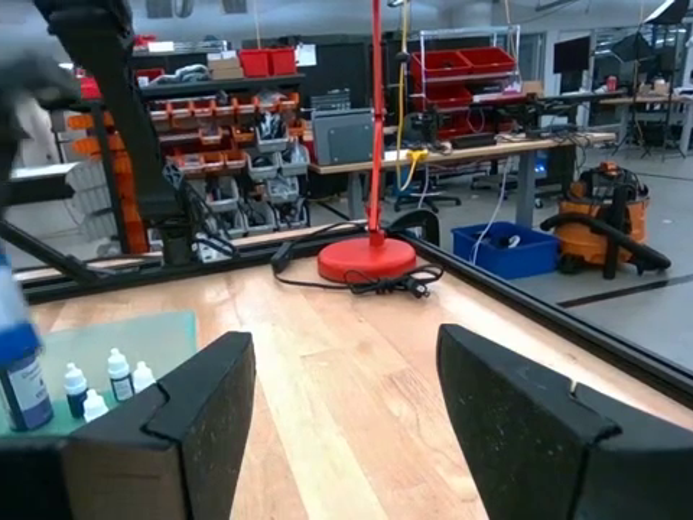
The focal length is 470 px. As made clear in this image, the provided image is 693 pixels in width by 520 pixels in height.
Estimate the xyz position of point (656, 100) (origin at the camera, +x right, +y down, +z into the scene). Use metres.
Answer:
(2.915, -1.511, 4.694)

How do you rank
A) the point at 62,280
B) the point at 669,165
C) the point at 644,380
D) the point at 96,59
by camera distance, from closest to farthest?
the point at 644,380, the point at 96,59, the point at 62,280, the point at 669,165

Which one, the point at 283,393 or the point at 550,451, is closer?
the point at 550,451

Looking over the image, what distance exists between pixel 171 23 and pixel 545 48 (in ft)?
12.049

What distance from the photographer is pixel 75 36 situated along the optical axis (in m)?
0.502

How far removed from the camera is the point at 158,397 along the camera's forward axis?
6.6cm

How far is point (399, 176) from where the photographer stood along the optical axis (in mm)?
2505

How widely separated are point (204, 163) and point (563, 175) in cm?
250.7

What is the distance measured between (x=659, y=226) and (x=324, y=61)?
2.961m

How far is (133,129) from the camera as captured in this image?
1.949 ft

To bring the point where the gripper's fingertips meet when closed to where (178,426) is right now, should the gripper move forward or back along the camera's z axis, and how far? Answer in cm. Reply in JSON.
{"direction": "back", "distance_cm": 5.1}

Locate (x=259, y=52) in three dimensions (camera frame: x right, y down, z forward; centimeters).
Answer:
(-41.6, -97.8, 217.4)

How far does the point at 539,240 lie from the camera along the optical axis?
2788 millimetres

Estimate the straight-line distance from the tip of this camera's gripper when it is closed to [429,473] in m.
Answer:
0.247

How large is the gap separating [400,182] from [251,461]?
241.8cm

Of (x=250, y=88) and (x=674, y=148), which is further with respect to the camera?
(x=674, y=148)

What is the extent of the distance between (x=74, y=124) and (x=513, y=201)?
2.962 meters

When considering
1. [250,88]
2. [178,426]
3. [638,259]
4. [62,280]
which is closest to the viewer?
[178,426]

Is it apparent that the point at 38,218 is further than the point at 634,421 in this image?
Yes

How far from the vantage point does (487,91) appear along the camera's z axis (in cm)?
367.1

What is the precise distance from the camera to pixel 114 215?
2451 mm

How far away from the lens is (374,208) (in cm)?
68.0

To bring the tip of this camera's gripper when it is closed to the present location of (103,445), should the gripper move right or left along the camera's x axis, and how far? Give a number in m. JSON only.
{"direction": "left", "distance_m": 0.021}

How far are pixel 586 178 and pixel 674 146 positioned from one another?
3444 mm

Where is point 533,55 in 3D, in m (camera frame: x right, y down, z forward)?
(1.883, -2.075, 4.926)

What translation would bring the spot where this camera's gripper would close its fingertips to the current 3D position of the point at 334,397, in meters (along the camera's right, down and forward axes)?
(-0.011, 0.100, 0.292)

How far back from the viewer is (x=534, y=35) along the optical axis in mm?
4890
